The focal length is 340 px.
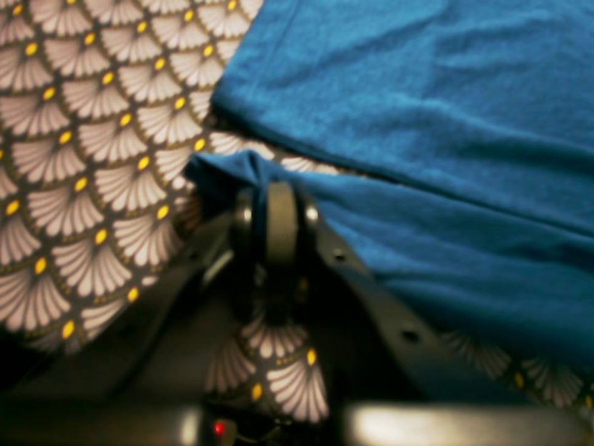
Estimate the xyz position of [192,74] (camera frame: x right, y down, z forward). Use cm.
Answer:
(-5.8, -8.2, 18.1)

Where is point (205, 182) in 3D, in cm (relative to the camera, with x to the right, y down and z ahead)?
(-4.2, -1.8, 15.0)

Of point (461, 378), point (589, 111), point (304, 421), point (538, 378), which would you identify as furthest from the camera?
point (589, 111)

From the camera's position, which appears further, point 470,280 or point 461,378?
point 470,280

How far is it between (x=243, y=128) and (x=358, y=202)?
0.232ft

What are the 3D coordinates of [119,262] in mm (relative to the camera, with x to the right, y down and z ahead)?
(-78, 17, 139)

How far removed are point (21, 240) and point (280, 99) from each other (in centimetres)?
14.0

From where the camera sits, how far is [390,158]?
0.600 ft

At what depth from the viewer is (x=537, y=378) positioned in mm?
157

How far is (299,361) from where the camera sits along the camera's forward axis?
14.2 centimetres

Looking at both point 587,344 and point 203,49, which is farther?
point 203,49

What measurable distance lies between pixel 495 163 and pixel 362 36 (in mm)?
109

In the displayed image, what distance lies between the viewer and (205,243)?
8.7cm

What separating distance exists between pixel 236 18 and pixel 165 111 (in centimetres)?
7.9

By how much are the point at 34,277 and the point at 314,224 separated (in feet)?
0.39

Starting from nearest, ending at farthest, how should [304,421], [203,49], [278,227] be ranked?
[278,227], [304,421], [203,49]

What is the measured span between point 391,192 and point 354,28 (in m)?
0.12

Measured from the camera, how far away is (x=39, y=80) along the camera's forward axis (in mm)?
157

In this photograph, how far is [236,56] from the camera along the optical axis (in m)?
0.19

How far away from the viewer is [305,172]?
6.80 inches

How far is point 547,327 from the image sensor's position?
0.15 meters

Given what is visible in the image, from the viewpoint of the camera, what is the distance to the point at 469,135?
20.0cm
